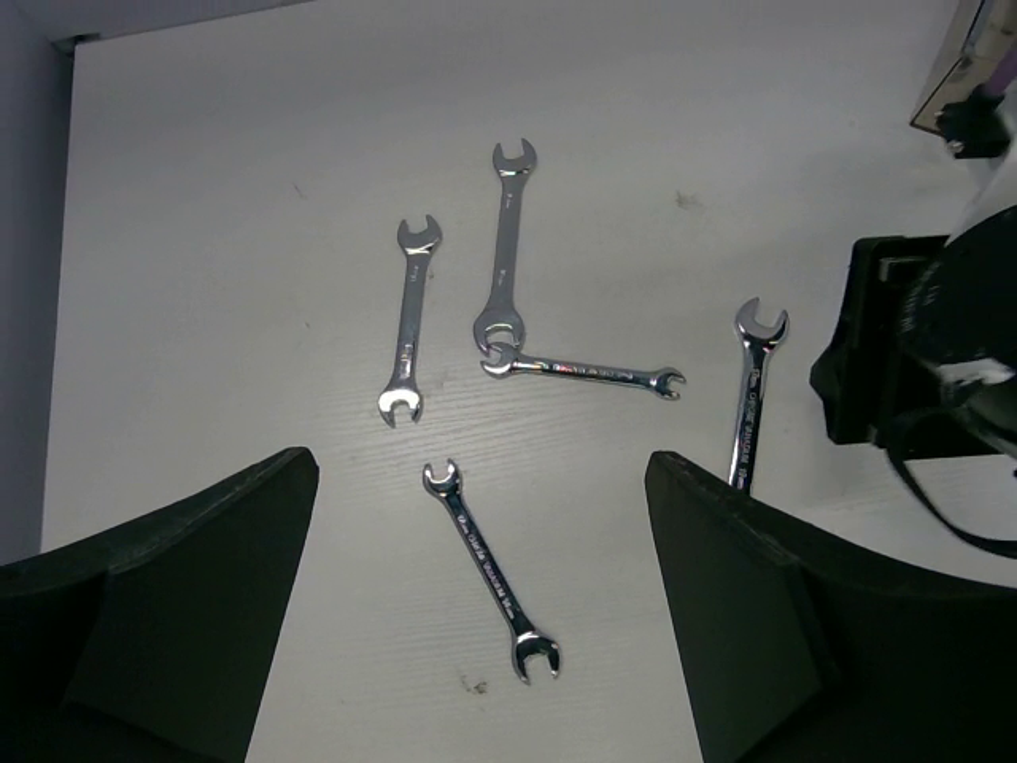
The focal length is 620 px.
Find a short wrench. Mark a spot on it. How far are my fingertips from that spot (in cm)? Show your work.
Where the fingertips would meet: pixel (478, 462), depth ≈ 14.9 cm
Short wrench: pixel (531, 642), depth ≈ 37.0 cm
Forward = object depth - fingertip depth = 37.0 - 14.9 = 22.1 cm
Right of the fingertips ≈ 2.3 cm
Down from the fingertips ≈ 13.3 cm
Straight-line distance = √(forward² + right² + down²) = √(22.1² + 2.3² + 13.3²) = 25.9 cm
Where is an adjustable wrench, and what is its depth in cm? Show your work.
Position in the image: (510, 364)
Edges: (498, 360), (679, 383)
Size in pixels = √((679 - 498)² + (383 - 360)²) = 182 px
Physical size ≈ 12.2 cm
Depth = focal length × physical size / size in pixels = 620 × 12.2 / 182 = 41.6 cm
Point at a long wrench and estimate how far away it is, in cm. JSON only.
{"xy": [499, 317], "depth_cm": 43.4}
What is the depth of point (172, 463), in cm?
42.4
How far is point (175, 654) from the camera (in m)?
0.088
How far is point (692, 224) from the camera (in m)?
0.442
